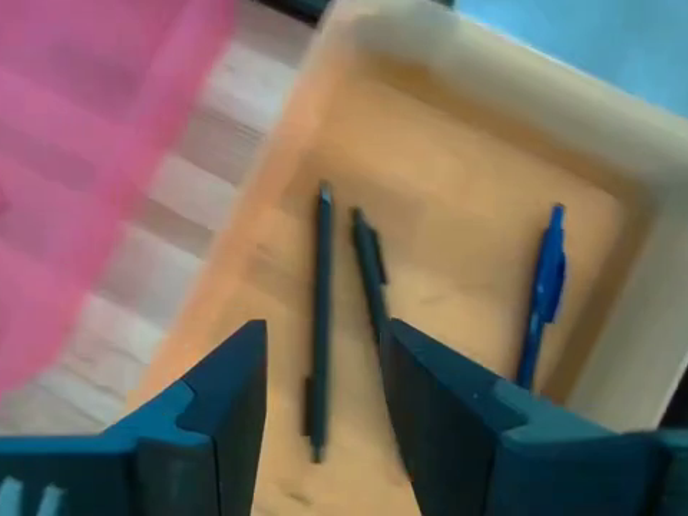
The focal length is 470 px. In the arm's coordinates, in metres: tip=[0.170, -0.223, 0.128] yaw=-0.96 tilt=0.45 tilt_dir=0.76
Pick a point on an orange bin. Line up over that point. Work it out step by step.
Orange bin: at (492, 158)
Spot straight below the gripper: (321, 316)
Gap right in the image: about 0.091 m
Gap up in the image: about 0.085 m
Image right, in the arm's axes = (cos(yaw), sin(yaw)) = (cos(-0.96), sin(-0.96)) = (0.574, -0.819)
Image up, in the arm's axes = (-sin(yaw), cos(yaw)) = (0.819, 0.574)
Move = gap right * image right + gap up * image up = 0.091 * (0.574, -0.819) + 0.085 * (0.819, 0.574) = (0.122, -0.026) m
New position = tip + move = (0.170, -0.223) + (0.122, -0.026) = (0.292, -0.249) m
Distance to move = sqrt(0.122^2 + (-0.026)^2) = 0.125 m
Already lined up (within 0.02 m)? 0.125 >= 0.02, so no
